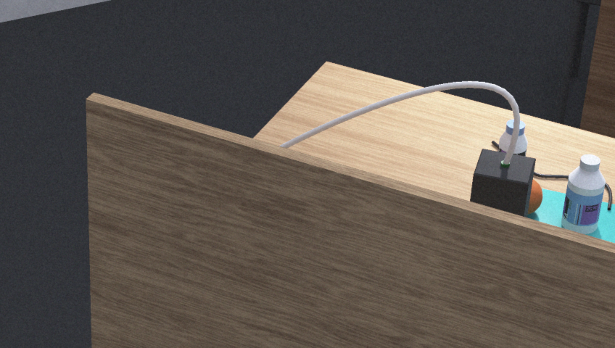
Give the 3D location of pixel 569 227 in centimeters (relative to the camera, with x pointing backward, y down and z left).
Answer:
(-254.4, 8.3, -40.8)

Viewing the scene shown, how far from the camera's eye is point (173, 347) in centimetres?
231.7

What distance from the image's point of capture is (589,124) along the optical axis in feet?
14.12

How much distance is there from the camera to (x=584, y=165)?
2.49 meters

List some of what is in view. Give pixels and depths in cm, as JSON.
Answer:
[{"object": "bottle", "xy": [584, 196], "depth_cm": 250.4}]

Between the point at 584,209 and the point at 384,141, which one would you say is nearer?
the point at 584,209

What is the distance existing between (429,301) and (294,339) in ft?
0.74

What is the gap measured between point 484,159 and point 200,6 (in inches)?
106.42

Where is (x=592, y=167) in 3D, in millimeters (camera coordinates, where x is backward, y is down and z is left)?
(-2490, -10, -434)

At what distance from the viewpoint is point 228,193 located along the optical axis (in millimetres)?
2135

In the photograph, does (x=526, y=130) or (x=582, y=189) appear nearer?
(x=582, y=189)

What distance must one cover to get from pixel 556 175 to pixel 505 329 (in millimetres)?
667

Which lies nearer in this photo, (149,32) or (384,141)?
(384,141)

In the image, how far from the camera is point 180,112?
4.51 m

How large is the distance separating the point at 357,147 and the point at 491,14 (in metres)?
2.47

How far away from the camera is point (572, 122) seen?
457.9 cm

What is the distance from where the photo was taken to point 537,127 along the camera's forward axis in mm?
2809

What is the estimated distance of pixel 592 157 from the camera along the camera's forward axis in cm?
250.6
